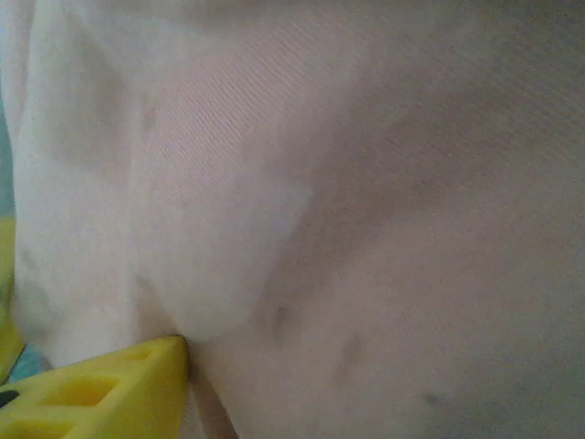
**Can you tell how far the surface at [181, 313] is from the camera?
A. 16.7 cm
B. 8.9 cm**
B. 8.9 cm

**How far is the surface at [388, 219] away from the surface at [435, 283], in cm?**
1.4 cm

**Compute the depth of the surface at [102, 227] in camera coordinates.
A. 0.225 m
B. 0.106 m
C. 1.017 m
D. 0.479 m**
B. 0.106 m

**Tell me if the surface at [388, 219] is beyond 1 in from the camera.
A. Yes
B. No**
A. Yes

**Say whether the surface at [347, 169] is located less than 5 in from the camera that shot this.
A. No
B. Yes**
B. Yes

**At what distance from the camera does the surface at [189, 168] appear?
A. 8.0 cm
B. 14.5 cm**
A. 8.0 cm

